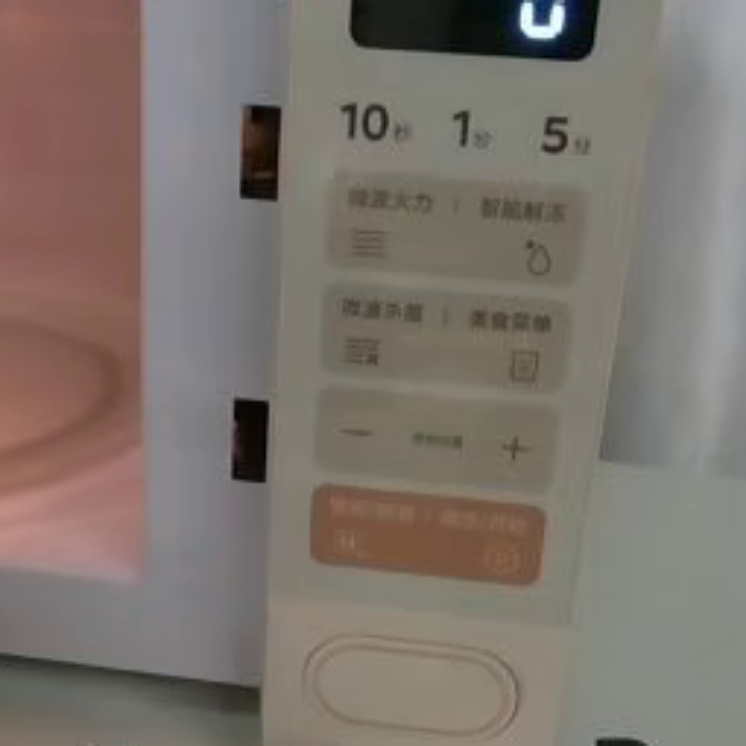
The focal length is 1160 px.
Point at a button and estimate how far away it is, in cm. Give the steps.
Location: (390, 683)
Edges: (304, 673), (516, 698)
Apparent span = sqrt((516 - 304)^2 + (698 - 673)^2) = 213 px
True span ≈ 5.6 cm
Distance from the camera = focal length * true span / apparent span = 1160 * 5.6 / 213 = 30.5 cm
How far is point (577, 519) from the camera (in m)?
0.278
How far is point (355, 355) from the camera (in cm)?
27.4
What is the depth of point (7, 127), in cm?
60.6
